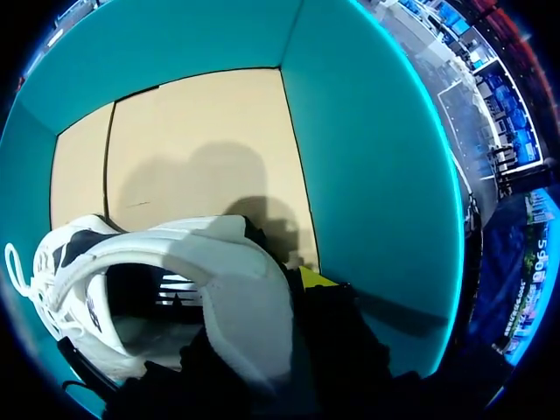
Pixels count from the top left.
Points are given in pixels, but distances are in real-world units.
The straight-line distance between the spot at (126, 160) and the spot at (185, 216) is 3.6 in.
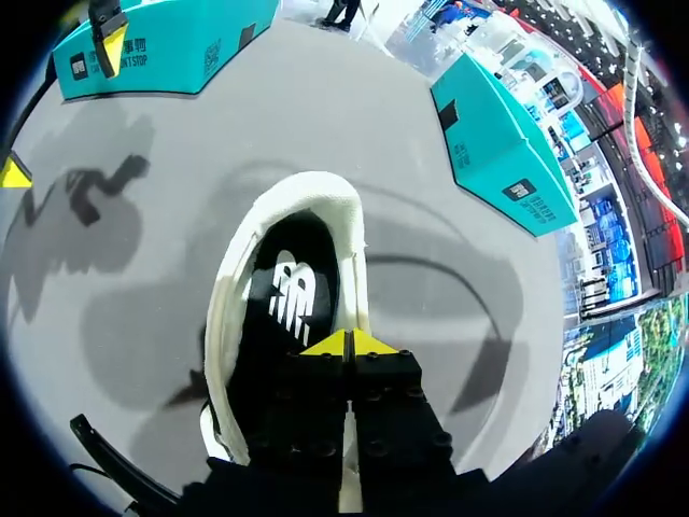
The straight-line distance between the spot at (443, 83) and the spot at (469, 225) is 13.0 in.
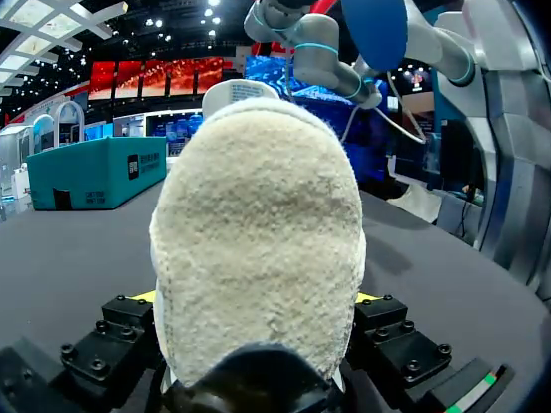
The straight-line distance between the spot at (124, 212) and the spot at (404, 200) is 87.0 in.
